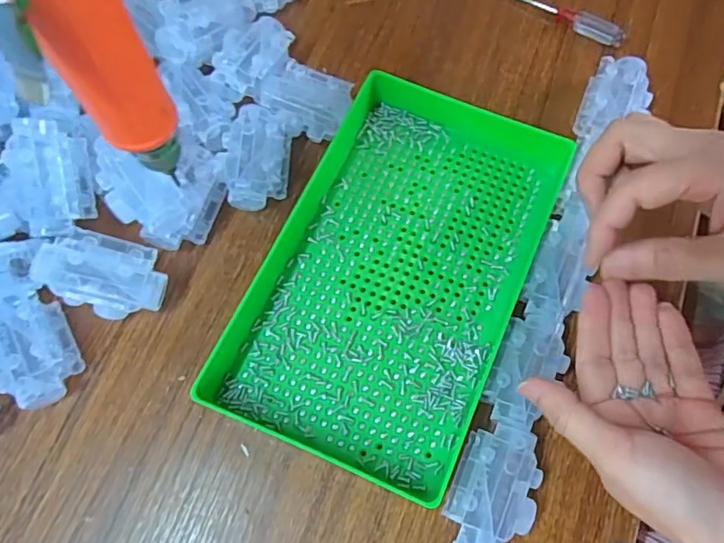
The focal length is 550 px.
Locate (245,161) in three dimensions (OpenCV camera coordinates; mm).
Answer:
(-76, -72, 374)

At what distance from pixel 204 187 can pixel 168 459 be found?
6.64 inches

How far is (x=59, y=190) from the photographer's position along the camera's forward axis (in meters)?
0.348

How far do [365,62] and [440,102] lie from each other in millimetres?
94

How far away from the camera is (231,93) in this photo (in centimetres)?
40.6

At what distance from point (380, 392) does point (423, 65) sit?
0.858ft

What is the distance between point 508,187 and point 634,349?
0.462 ft

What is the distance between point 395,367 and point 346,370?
0.096 ft

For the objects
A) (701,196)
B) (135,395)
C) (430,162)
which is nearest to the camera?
(701,196)

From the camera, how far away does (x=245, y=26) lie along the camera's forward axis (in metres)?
0.419

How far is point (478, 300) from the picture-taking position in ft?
1.124

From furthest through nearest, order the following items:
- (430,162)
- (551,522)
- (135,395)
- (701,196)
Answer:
(430,162) > (135,395) > (551,522) > (701,196)

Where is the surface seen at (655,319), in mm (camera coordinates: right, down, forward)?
(162, 26, 287)

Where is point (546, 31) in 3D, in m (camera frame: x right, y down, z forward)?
(0.147, -0.190, 0.434)

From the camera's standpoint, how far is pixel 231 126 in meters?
0.392

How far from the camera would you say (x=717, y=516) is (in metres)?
0.215

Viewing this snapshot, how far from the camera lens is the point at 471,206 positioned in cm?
36.8

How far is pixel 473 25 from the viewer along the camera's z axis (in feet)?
1.439

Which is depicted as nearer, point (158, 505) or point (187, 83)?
point (158, 505)

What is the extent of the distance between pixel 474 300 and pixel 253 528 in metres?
0.187

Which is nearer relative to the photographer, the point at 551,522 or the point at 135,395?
the point at 551,522

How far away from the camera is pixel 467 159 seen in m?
0.383

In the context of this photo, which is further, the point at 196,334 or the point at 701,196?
the point at 196,334
